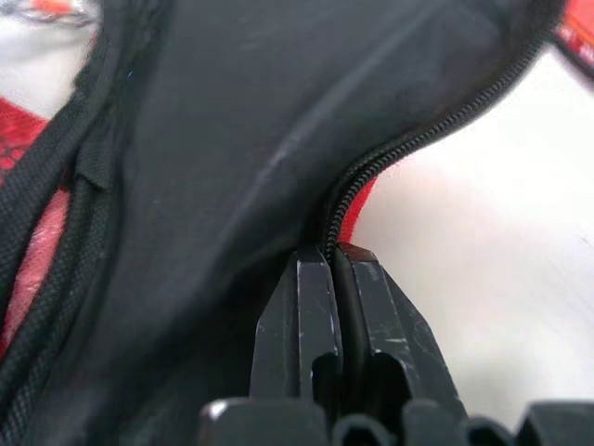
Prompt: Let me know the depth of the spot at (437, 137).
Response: 9.1 cm

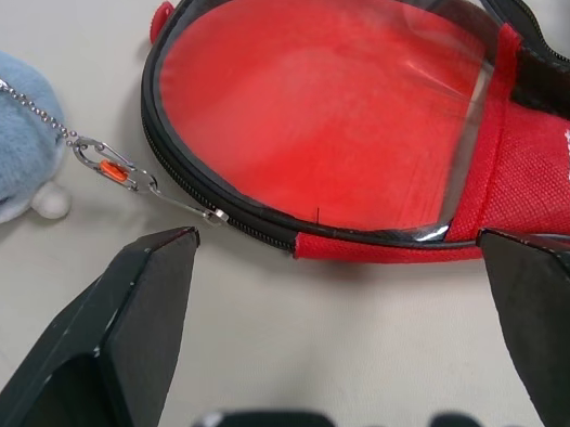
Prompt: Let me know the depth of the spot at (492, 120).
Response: 17.5 cm

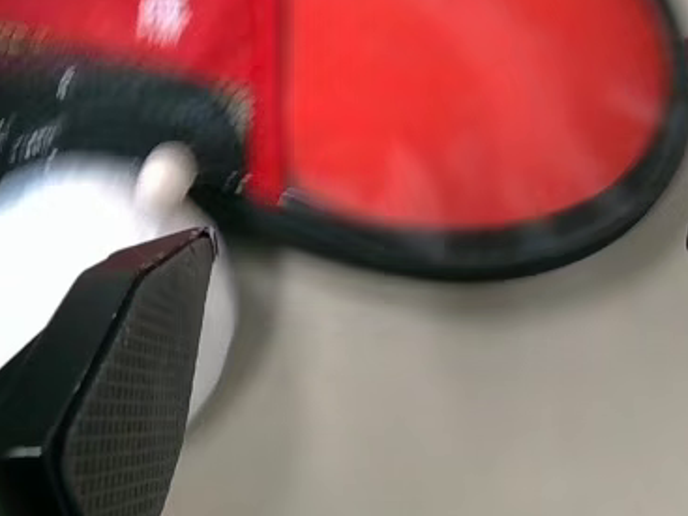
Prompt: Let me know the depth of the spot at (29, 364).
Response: 6.7 cm

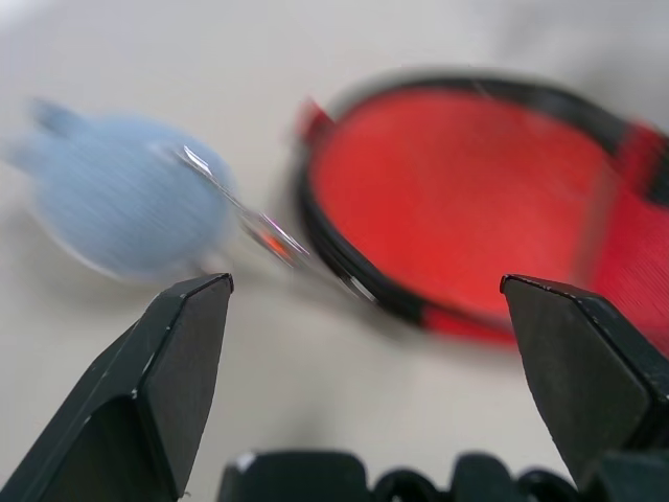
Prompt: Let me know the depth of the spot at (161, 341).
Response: 6.6 cm

